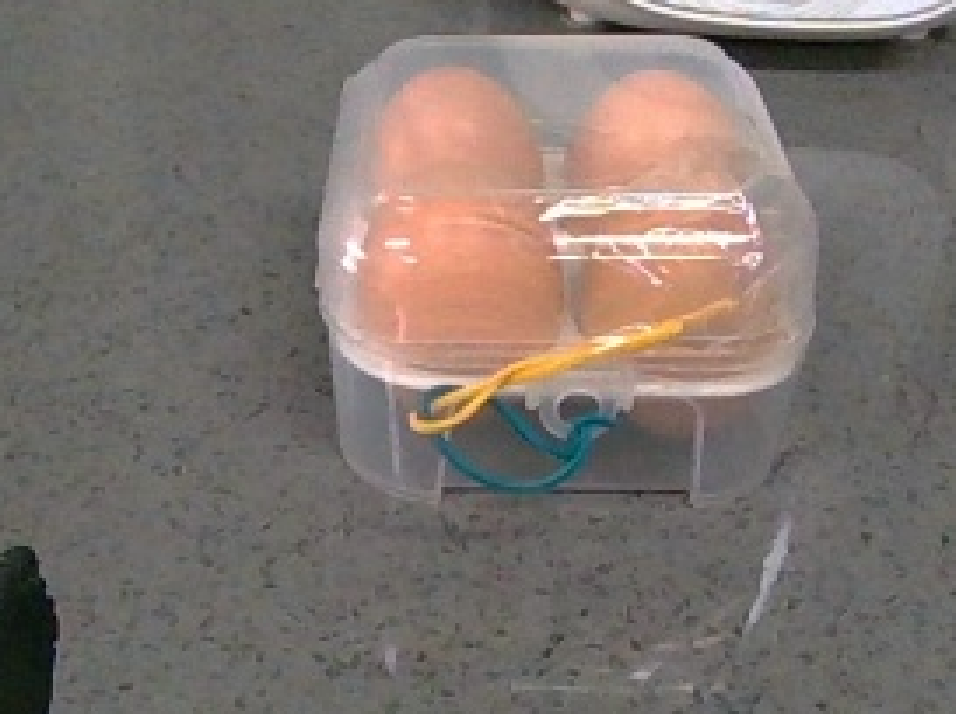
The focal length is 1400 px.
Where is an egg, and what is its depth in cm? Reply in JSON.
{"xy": [453, 131], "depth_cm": 30.8}
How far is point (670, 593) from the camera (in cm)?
27.2
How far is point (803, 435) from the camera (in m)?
0.317
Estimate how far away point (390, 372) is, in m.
0.275
